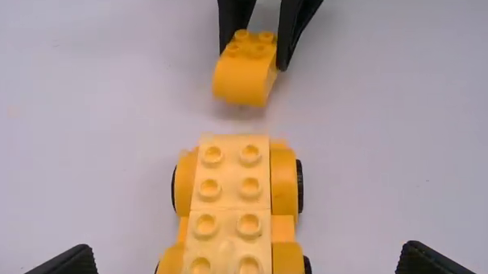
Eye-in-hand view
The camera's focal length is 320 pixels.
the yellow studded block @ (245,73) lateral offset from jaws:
Left 1mm.
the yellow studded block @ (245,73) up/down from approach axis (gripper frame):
Up 32mm.
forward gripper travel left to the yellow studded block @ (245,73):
106mm.
